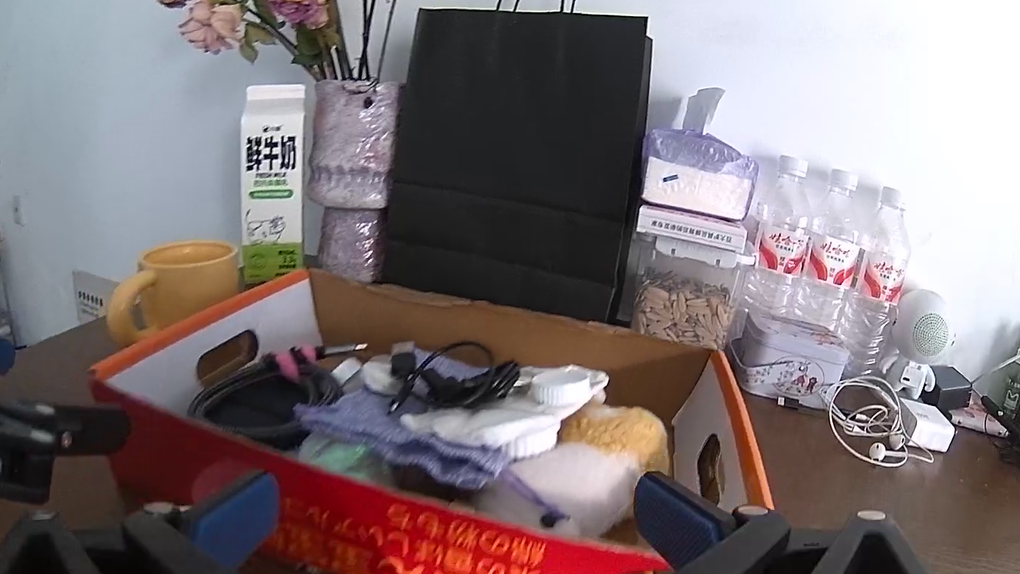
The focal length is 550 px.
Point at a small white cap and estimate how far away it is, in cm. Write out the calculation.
Position in the image: (568, 385)
Opposite edges: (530, 389), (592, 384)
Span in the image = sqrt((592 - 530)^2 + (389 - 384)^2) = 62 px
True span ≈ 3.1 cm
Distance from the camera = focal length * true span / span in the image = 550 * 3.1 / 62 = 27.5 cm
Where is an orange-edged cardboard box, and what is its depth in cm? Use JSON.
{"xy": [389, 541], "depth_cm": 20.2}
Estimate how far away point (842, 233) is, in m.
0.464
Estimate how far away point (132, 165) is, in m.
0.904
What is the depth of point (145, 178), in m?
0.899
